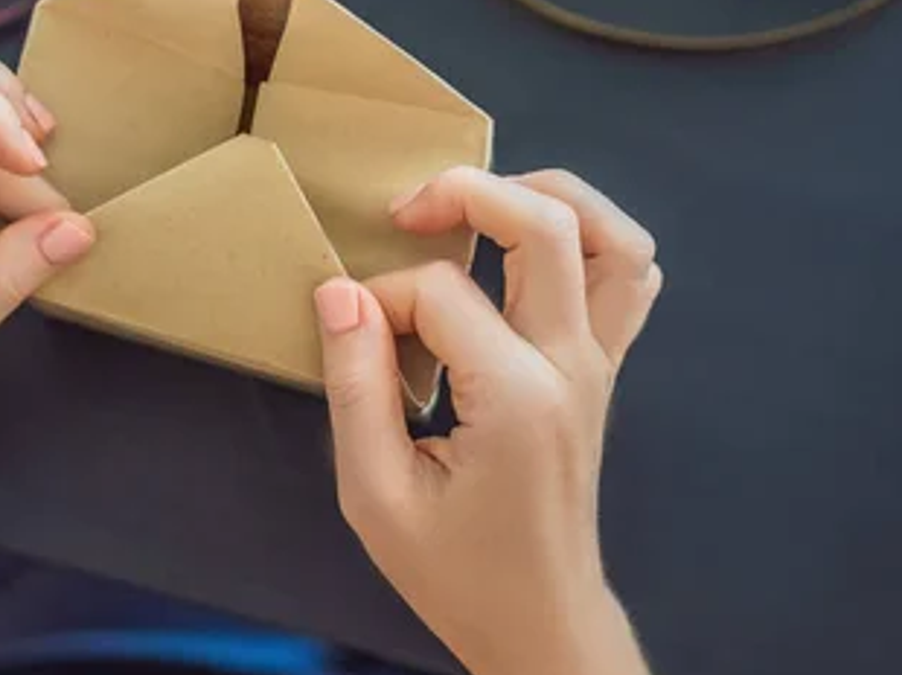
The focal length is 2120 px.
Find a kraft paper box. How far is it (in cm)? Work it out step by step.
Pixel: (237, 161)
Edge pixels: (27, 39), (469, 260)
Apparent size = sqrt((469 - 27)**2 + (260 - 39)**2) = 494 px
Real size ~ 12.6 cm
Depth = focal length * real size / apparent size = 2120 * 12.6 / 494 = 54.1 cm
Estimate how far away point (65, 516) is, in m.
0.575
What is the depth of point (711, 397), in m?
0.578
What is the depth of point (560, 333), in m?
0.521
